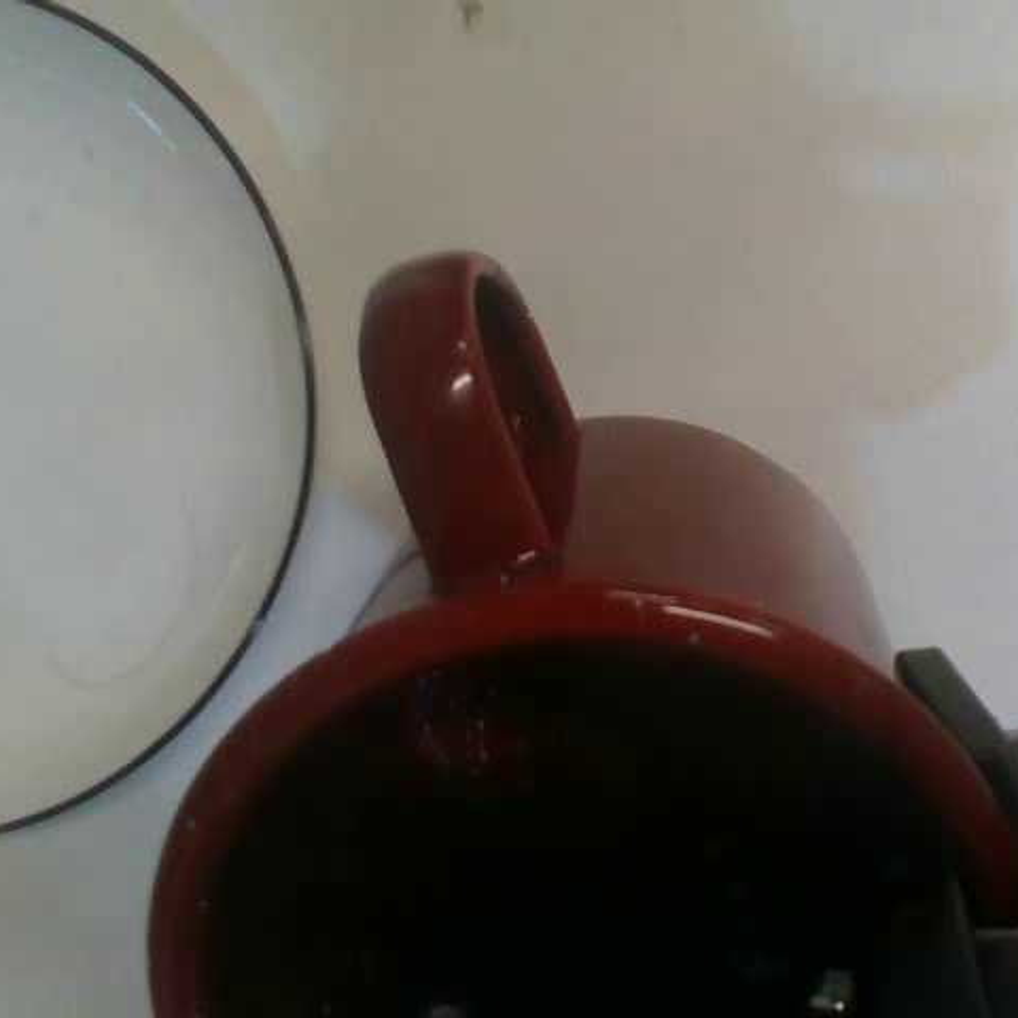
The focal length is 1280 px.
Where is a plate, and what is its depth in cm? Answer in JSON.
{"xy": [119, 425], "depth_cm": 29.7}
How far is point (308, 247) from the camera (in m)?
0.294
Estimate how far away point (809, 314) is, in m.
0.288
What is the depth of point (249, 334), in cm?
29.3
